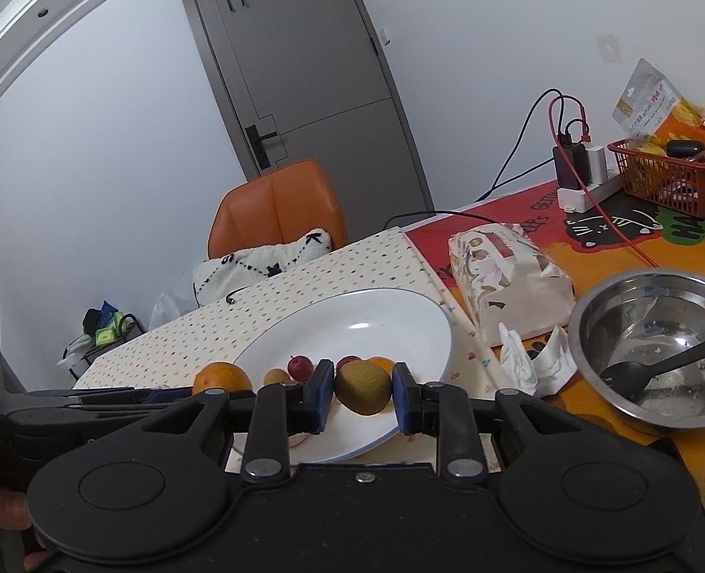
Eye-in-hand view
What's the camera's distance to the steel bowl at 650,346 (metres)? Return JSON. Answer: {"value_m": 0.173}
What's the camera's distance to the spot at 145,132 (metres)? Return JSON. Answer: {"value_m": 1.452}
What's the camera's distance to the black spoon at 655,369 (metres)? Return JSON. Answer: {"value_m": 0.159}
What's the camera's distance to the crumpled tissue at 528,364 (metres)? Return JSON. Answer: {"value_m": 0.194}
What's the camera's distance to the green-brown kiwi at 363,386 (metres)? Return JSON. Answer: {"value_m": 0.123}
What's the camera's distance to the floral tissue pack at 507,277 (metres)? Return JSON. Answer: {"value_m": 0.247}
